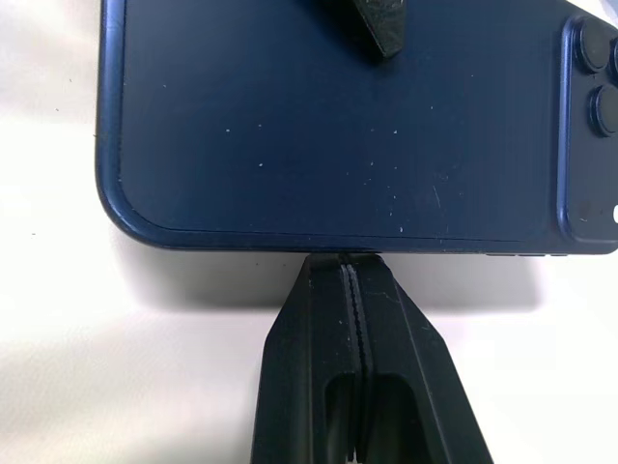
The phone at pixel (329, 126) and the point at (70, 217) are 6.5 cm apart.
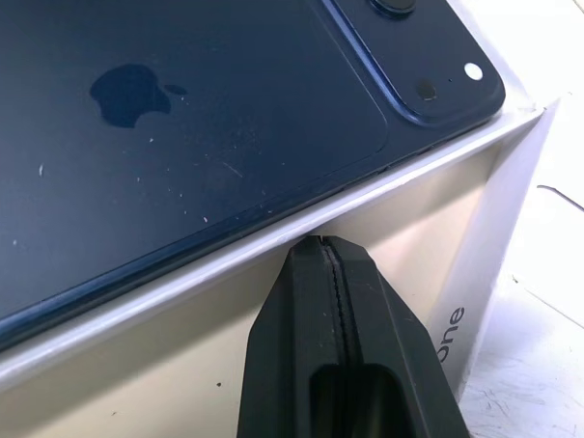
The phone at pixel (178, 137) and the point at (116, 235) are 2.4 cm apart.
